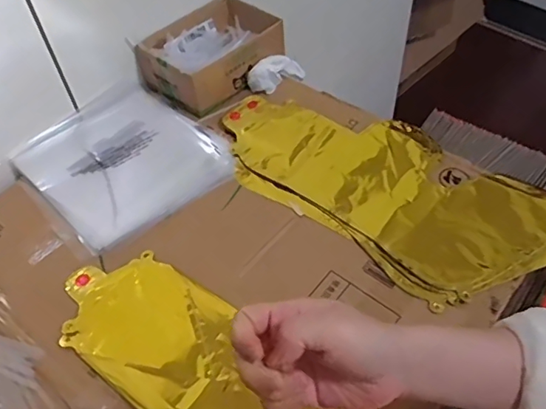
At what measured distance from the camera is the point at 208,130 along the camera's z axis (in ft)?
2.366

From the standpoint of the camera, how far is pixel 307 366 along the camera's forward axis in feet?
1.076

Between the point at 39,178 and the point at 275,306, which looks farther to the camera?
the point at 39,178

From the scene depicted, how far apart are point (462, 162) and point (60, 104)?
550 mm

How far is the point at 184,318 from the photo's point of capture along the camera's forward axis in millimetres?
537

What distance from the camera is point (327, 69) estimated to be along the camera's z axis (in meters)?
1.680

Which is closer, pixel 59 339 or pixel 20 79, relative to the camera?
pixel 59 339

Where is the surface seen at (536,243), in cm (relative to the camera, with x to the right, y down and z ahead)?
(30.9, 4.6, 60.5)

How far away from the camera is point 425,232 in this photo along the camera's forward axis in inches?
23.76

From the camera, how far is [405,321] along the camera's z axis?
543 mm

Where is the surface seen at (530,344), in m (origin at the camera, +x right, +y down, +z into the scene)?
(0.184, 0.100, 0.366)

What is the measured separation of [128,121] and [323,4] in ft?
3.062

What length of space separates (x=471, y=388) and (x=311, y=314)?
0.130 metres

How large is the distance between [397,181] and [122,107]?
398mm

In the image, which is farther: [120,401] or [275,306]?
[120,401]

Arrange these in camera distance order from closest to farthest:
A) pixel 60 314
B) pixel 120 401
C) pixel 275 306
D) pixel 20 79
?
pixel 275 306
pixel 120 401
pixel 60 314
pixel 20 79

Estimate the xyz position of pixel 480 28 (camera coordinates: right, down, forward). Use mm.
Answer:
(885, -751, 2212)

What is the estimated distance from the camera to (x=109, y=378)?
0.508 m

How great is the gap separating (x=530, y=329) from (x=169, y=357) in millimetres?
327

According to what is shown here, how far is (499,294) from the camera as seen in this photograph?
56.1cm

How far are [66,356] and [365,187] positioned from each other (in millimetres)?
381

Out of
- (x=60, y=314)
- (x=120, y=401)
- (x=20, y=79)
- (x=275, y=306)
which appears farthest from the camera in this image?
(x=20, y=79)

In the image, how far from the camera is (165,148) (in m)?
0.715
